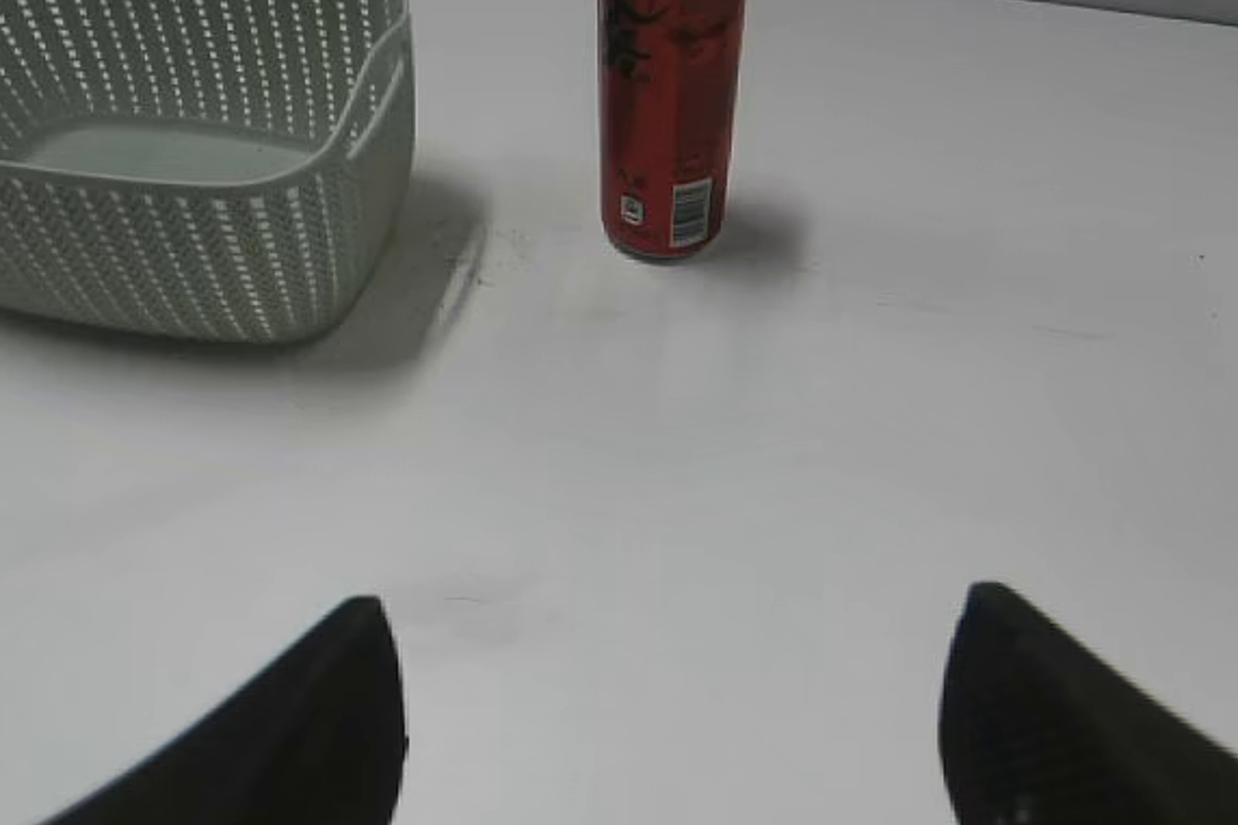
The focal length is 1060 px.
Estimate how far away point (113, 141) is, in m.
0.490
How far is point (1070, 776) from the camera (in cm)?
9.1
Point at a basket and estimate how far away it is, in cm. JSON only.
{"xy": [211, 165], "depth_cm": 48.7}
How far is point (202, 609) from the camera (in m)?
0.346
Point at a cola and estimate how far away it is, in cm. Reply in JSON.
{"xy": [676, 111], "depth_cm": 40.4}
